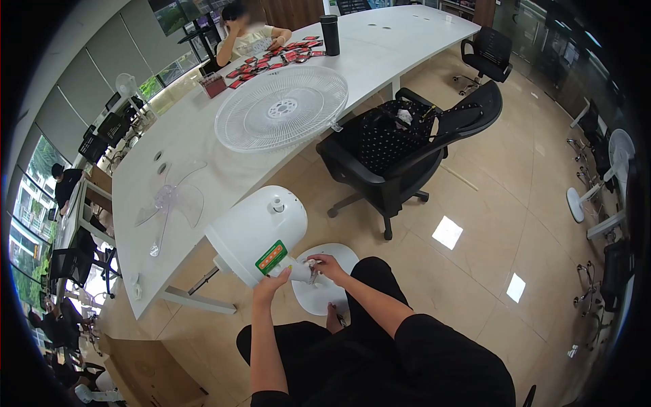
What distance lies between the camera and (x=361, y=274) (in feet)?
2.329

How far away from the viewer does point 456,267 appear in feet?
3.519

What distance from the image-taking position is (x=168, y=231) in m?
0.524

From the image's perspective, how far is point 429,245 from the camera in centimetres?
115.0

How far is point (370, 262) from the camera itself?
0.730m

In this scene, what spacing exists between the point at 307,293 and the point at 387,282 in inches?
21.88

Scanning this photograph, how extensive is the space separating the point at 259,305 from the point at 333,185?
1.134 m

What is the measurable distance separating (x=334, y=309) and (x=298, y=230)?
85.6 centimetres

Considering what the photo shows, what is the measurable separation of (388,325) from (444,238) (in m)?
0.967

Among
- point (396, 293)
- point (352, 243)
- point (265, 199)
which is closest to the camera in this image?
point (265, 199)

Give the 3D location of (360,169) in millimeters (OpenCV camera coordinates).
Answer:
(124, -134, 710)

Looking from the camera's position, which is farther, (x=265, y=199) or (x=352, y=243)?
(x=352, y=243)

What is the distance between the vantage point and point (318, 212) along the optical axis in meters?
1.315

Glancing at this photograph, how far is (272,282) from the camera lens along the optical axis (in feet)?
1.285

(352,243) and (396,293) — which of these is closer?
(396,293)

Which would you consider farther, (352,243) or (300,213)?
(352,243)

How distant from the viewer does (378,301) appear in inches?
17.96

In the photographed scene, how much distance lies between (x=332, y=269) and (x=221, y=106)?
2.225ft

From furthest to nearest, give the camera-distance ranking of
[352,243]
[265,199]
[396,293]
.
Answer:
[352,243], [396,293], [265,199]

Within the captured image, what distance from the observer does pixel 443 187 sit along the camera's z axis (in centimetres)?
126.9

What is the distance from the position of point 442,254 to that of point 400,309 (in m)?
0.907

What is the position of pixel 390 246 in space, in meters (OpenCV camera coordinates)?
(0.384, 0.225, 1.161)

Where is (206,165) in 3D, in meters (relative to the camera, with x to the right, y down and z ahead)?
(-0.387, -0.137, 0.594)
